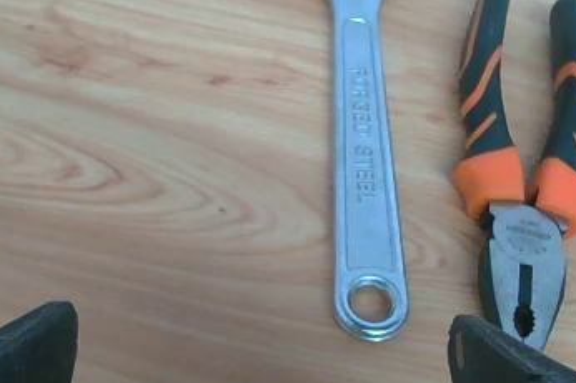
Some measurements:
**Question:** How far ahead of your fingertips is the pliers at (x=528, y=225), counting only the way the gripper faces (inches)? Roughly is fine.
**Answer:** Roughly 3 in ahead of the tips.

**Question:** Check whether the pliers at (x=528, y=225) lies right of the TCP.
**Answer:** yes

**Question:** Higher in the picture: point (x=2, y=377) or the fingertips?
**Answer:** The fingertips are higher in the picture.

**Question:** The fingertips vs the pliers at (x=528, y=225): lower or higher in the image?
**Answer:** The fingertips are lower in the image.

